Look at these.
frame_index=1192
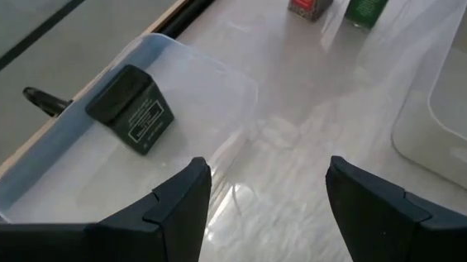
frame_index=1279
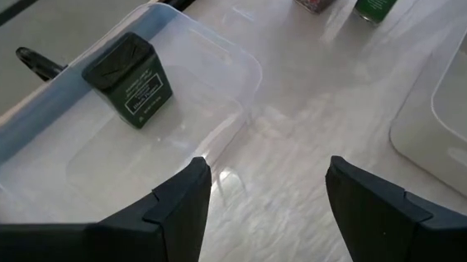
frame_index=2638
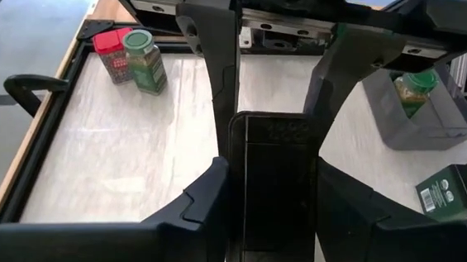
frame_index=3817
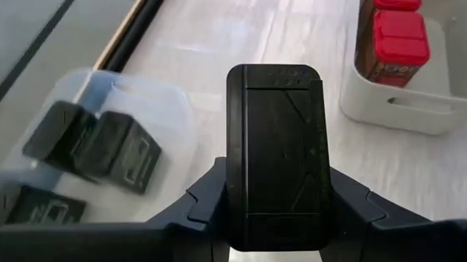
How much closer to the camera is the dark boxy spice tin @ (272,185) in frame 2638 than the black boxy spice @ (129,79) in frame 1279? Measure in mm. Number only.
136
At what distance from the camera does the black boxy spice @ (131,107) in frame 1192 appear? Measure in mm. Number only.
234
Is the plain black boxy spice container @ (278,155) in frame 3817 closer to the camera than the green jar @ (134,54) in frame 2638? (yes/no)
yes
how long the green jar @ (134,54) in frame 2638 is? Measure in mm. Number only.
111
